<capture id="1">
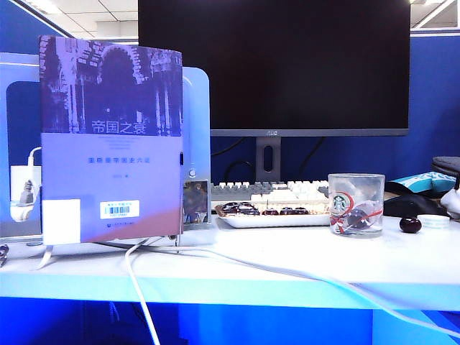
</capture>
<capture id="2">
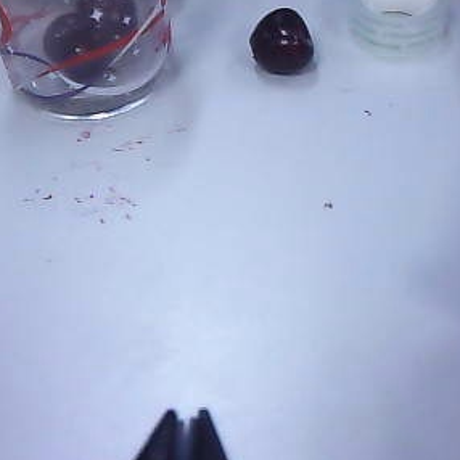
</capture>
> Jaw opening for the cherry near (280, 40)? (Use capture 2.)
~28 mm
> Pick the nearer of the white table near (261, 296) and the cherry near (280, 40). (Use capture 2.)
The white table
